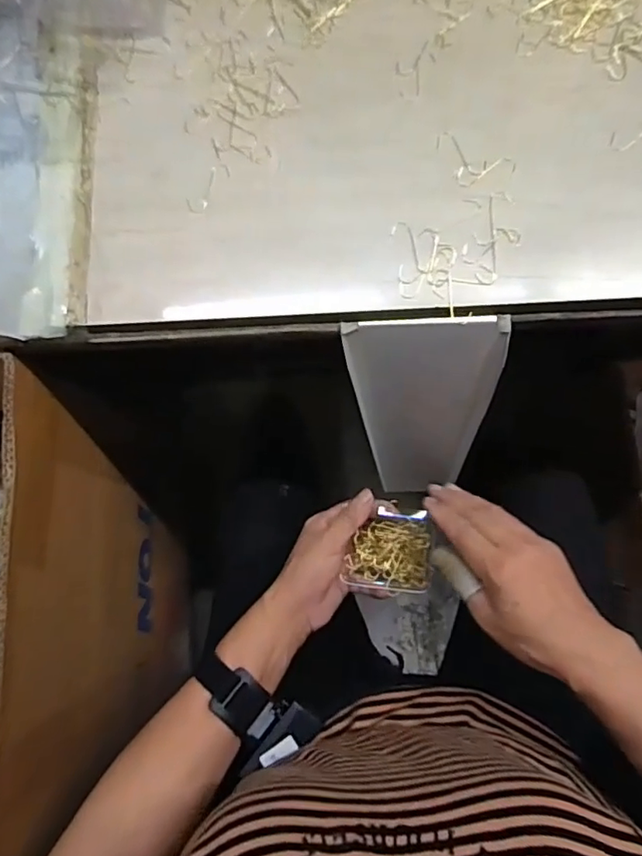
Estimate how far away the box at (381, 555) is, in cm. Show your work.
Endpoints: (347, 549), (431, 549)
Actual size ≈ 7.3 cm
Size in the image = 431 - 347 = 84 px
Focal length ≈ 560 px
Distance from the camera = focal length · actual size / size in the image = 560 · 7.3 / 84 = 48.7 cm
